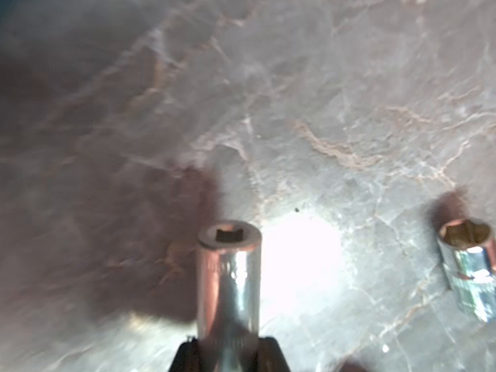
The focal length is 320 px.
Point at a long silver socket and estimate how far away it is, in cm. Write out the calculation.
Position in the image: (232, 357)
Endpoints: (197, 319), (258, 321)
Span in pixels = √((258 - 197)² + (321 - 319)²) = 61 px
Real span ≈ 1.5 cm
Distance = focal length × real span / span in pixels = 320 × 1.5 / 61 = 7.9 cm
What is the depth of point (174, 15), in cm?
8.5
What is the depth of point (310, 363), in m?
0.119
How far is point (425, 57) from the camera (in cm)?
9.8
